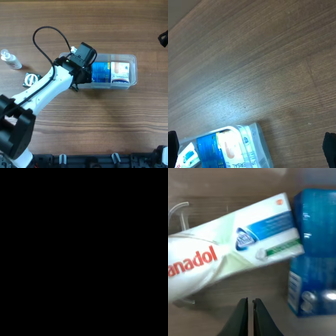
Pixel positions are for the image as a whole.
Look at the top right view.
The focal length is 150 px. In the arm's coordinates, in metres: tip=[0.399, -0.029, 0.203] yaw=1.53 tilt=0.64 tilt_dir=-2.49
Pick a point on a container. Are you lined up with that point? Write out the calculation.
Container: at (263, 149)
Where the gripper would land, going straight down: (303, 107)
Gap right in the image ≈ -0.077 m
Gap up in the image ≈ -0.088 m
Image right, in the arm's axes = (cos(yaw), sin(yaw)) = (cos(1.53), sin(1.53)) = (0.041, 0.999)
Image up, in the arm's axes = (-sin(yaw), cos(yaw)) = (-0.999, 0.041)
Move = gap right × image right + gap up × image up = -0.077 × (0.041, 0.999) + (-0.088) × (-0.999, 0.041) = (0.085, -0.081) m
New position = tip + move = (0.399, -0.029) + (0.085, -0.081) = (0.484, -0.110) m
Distance to move = √(0.085² + (-0.081)²) = 0.117 m
Lined up (within 0.02 m)? 0.117 ≥ 0.02, so no
